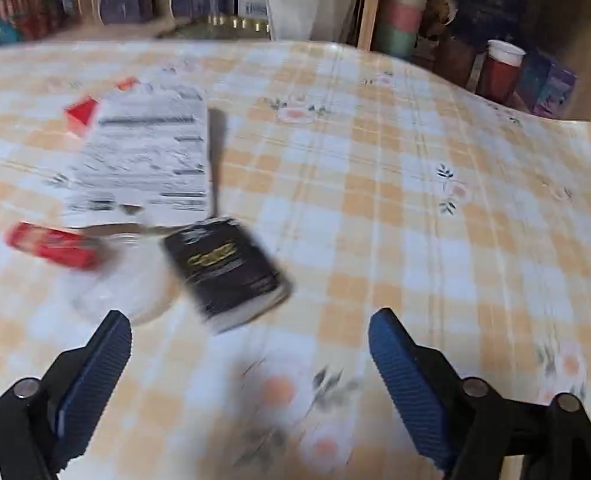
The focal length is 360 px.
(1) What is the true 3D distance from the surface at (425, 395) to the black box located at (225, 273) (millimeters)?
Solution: about 143 millimeters
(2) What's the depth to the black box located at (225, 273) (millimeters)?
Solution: about 200 millimeters
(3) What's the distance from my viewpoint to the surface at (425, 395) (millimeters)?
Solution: about 76 millimeters
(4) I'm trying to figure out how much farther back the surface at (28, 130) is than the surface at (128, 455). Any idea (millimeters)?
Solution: about 159 millimeters
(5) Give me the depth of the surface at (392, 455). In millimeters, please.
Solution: about 157 millimeters
